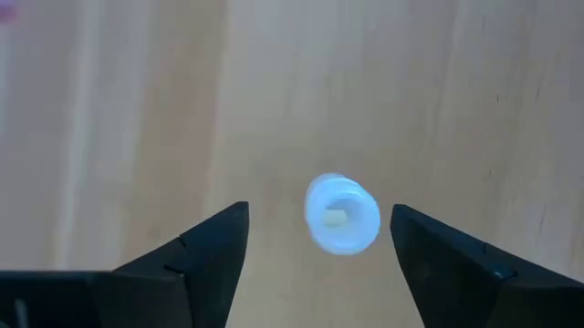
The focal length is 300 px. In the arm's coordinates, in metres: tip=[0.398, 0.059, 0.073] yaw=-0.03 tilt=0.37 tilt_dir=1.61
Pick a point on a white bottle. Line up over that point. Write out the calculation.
White bottle: at (343, 221)
Going straight down, the gripper lands at: (319, 212)
Offset right in the picture: about 0.010 m
Offset up in the picture: about -0.004 m
Picture right, in the arm's axes = (cos(yaw), sin(yaw)) = (cos(-0.03), sin(-0.03)) = (1.000, -0.030)
Picture up, in the arm's axes = (-sin(yaw), cos(yaw)) = (0.030, 1.000)
Move = offset right * picture right + offset up * picture up = 0.010 * (1.000, -0.030) + (-0.004) * (0.030, 1.000) = (0.010, -0.004) m
Target = tip + move = (0.398, 0.059) + (0.010, -0.004) = (0.408, 0.055) m
Distance to move = sqrt(0.010^2 + (-0.004)^2) = 0.011 m
Lined up before the move (within 0.02 m)? 0.011 < 0.02, so yes
